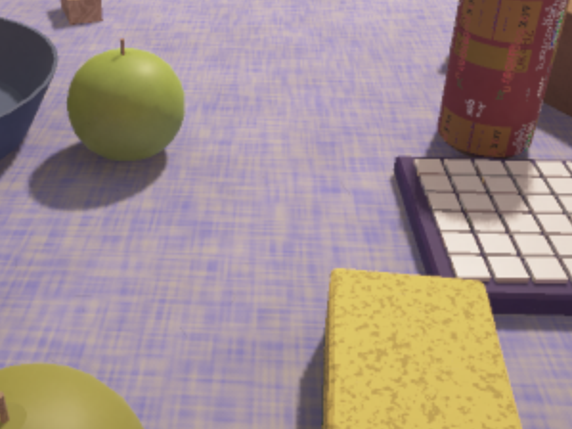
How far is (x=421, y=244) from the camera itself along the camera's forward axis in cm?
38.4

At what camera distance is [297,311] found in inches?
13.79

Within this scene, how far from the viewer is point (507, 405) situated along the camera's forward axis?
0.856 ft

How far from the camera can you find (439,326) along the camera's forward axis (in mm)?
291

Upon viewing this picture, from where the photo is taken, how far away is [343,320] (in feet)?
0.952

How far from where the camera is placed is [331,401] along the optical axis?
10.16 inches
